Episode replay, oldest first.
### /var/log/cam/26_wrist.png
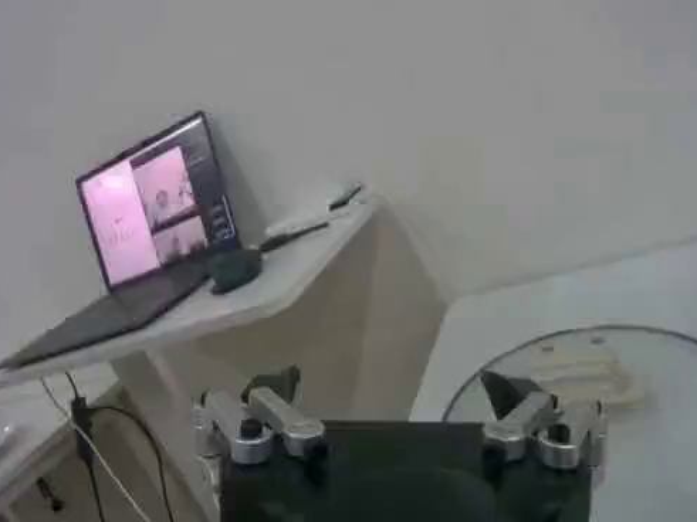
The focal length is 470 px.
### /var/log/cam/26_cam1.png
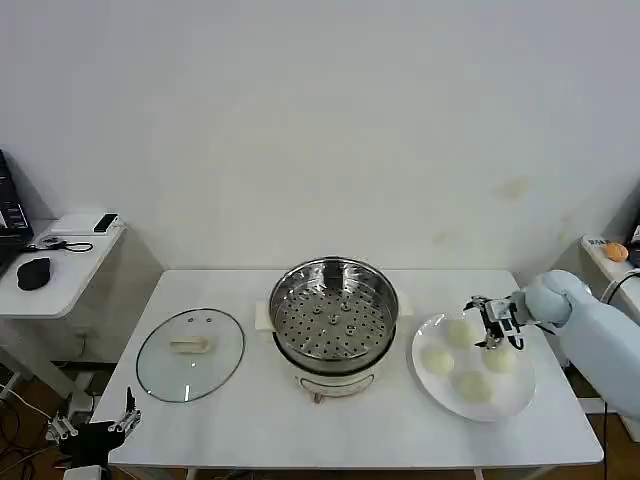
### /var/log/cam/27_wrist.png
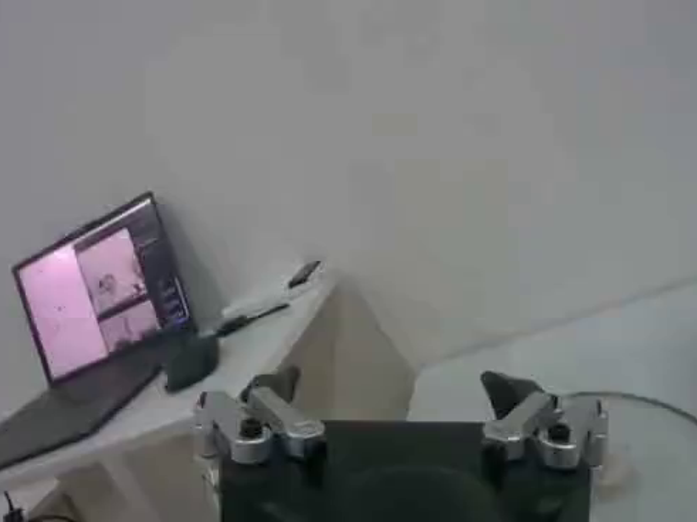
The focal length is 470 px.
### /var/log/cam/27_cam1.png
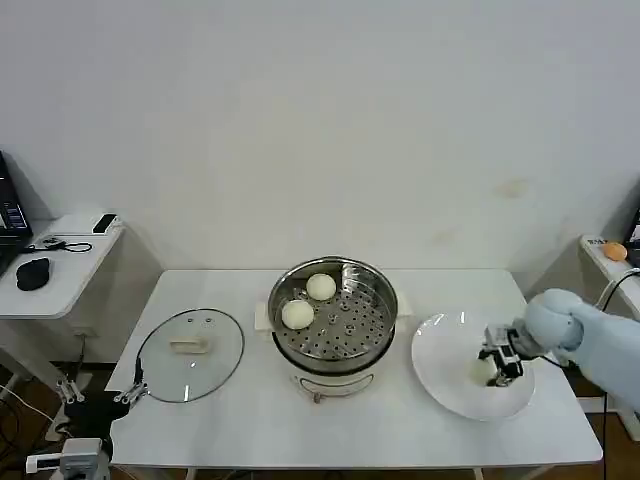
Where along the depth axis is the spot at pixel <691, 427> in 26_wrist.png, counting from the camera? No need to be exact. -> 37 cm
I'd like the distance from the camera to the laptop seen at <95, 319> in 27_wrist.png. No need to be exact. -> 89 cm
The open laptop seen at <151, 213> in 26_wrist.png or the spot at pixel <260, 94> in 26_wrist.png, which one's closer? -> the spot at pixel <260, 94> in 26_wrist.png
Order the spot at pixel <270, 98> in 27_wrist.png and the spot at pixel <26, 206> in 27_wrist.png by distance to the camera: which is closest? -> the spot at pixel <270, 98> in 27_wrist.png
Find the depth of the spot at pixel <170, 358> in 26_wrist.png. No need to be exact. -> 110 cm
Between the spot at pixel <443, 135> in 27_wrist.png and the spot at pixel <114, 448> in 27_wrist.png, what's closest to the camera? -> the spot at pixel <114, 448> in 27_wrist.png
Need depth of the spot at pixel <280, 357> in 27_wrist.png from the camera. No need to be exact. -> 54 cm
